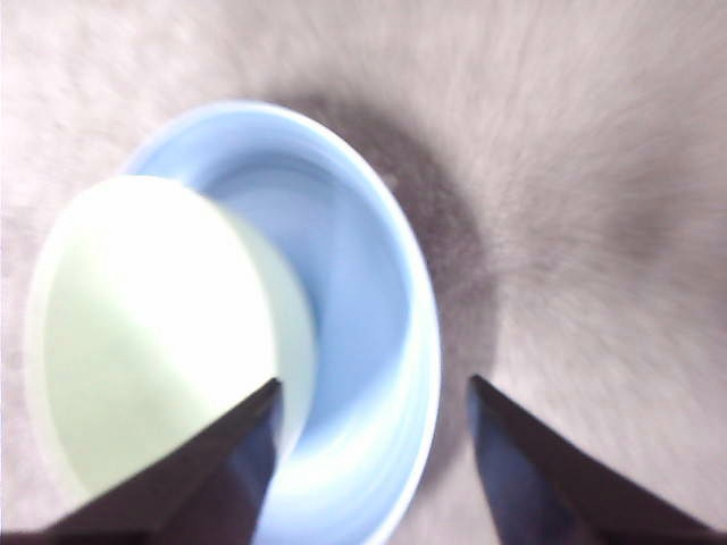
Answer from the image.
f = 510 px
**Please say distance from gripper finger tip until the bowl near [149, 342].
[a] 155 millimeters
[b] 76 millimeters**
[a]

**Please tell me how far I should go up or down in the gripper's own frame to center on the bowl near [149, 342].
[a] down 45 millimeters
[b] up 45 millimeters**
[a]

